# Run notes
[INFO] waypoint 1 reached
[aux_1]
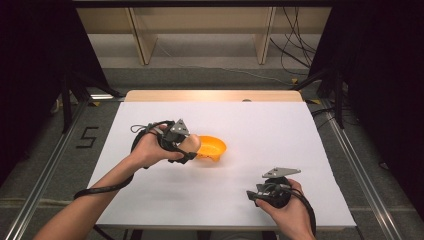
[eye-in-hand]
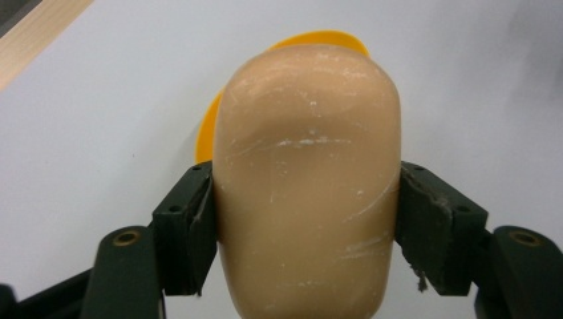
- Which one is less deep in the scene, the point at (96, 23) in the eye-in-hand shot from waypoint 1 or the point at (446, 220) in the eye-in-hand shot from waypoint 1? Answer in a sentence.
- Comparing the point at (96, 23) in the eye-in-hand shot from waypoint 1 with the point at (446, 220) in the eye-in-hand shot from waypoint 1, the nearer to the camera is the point at (446, 220) in the eye-in-hand shot from waypoint 1.
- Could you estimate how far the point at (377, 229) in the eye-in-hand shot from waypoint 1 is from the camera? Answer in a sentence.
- Measured from the camera, the point at (377, 229) in the eye-in-hand shot from waypoint 1 is 83 millimeters away.
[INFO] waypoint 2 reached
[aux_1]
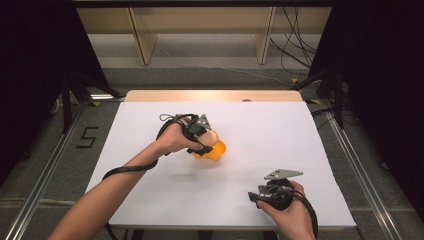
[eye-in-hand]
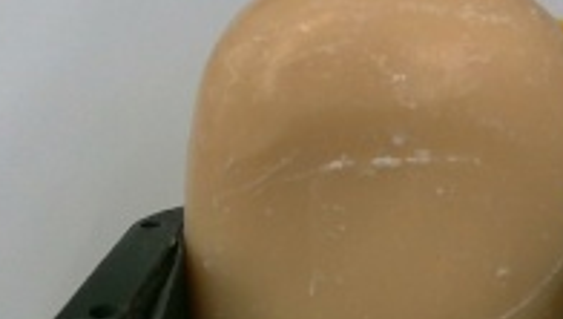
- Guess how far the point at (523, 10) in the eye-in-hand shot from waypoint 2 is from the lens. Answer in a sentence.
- The distance between the lens and the point at (523, 10) in the eye-in-hand shot from waypoint 2 is 80 millimeters.
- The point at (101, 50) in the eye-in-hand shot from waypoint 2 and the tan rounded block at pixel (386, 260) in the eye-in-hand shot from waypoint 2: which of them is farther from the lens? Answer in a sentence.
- Of the point at (101, 50) in the eye-in-hand shot from waypoint 2 and the tan rounded block at pixel (386, 260) in the eye-in-hand shot from waypoint 2, the one sitting further away is the point at (101, 50) in the eye-in-hand shot from waypoint 2.
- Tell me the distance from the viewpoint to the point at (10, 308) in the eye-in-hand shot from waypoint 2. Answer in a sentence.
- From where the picture was taken, the point at (10, 308) in the eye-in-hand shot from waypoint 2 is about 191 millimeters away.
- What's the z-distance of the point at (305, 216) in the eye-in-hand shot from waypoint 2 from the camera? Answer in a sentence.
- The depth of the point at (305, 216) in the eye-in-hand shot from waypoint 2 is 76 millimeters.
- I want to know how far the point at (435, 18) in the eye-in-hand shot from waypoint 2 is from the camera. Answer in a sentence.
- The point at (435, 18) in the eye-in-hand shot from waypoint 2 appears at a camera distance of 76 millimeters.
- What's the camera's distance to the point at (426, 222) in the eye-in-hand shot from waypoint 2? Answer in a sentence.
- Seen from the camera, the point at (426, 222) in the eye-in-hand shot from waypoint 2 lies at a depth of 74 millimeters.
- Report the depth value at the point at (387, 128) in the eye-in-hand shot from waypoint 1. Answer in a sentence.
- The camera depth at the point at (387, 128) in the eye-in-hand shot from waypoint 1 is 80 millimeters.
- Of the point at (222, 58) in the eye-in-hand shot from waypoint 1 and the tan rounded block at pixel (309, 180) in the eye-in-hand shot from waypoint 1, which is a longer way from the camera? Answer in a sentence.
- Of the point at (222, 58) in the eye-in-hand shot from waypoint 1 and the tan rounded block at pixel (309, 180) in the eye-in-hand shot from waypoint 1, the more remote from the camera is the point at (222, 58) in the eye-in-hand shot from waypoint 1.
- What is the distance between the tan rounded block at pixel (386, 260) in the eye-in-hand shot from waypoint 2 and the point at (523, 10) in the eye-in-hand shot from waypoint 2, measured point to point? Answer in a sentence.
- Taking depth into account, the tan rounded block at pixel (386, 260) in the eye-in-hand shot from waypoint 2 and the point at (523, 10) in the eye-in-hand shot from waypoint 2 are 37 millimeters apart.
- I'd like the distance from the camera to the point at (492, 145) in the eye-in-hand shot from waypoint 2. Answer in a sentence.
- As far as I can tell, the point at (492, 145) in the eye-in-hand shot from waypoint 2 is 74 millimeters from the camera.
